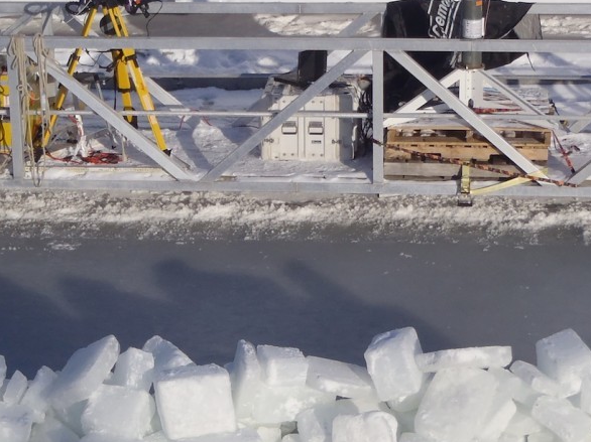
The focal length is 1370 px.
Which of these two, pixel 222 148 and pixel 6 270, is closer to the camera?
pixel 6 270

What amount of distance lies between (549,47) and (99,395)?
3630mm

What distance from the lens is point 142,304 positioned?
22.7 ft

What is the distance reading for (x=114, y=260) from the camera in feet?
24.7

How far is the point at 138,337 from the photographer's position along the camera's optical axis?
21.3ft

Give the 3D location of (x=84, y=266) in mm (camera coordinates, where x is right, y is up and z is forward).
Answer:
(-1155, -248, 7457)

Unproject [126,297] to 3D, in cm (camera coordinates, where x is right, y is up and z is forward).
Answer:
(-87, -39, 701)

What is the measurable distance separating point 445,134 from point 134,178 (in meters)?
1.94

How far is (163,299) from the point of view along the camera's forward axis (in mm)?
6971

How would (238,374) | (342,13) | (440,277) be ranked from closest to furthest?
(238,374) < (440,277) < (342,13)

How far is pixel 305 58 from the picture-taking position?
941 centimetres

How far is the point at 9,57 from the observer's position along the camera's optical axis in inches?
314

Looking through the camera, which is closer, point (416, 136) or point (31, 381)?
point (31, 381)

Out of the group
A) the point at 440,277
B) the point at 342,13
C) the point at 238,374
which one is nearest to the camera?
the point at 238,374

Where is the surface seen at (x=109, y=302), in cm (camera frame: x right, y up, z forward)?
(-95, -42, 695)

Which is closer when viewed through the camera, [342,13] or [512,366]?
[512,366]

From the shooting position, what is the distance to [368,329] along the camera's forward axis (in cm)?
657

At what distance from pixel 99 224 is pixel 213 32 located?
483cm

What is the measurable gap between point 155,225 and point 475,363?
3.19 m

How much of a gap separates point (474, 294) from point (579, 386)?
1.78 metres

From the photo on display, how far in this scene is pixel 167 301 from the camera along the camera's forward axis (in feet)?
22.8

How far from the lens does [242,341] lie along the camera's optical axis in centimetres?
545

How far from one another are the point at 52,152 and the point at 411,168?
2.42m
